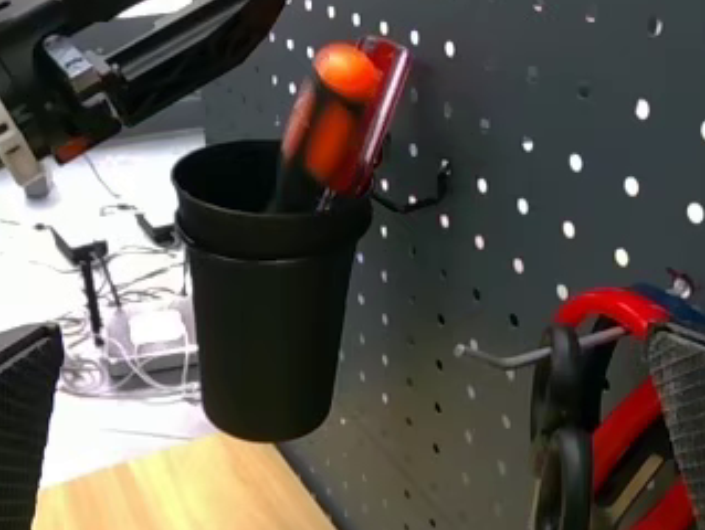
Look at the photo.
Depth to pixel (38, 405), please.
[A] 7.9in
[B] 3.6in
B
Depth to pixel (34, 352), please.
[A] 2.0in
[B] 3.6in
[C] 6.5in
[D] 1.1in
B
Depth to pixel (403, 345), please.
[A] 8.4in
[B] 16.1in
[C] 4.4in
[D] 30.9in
B
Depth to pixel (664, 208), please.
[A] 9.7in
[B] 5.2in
A
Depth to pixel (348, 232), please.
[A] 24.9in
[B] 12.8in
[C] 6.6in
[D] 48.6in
B
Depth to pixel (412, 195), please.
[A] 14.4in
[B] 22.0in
A
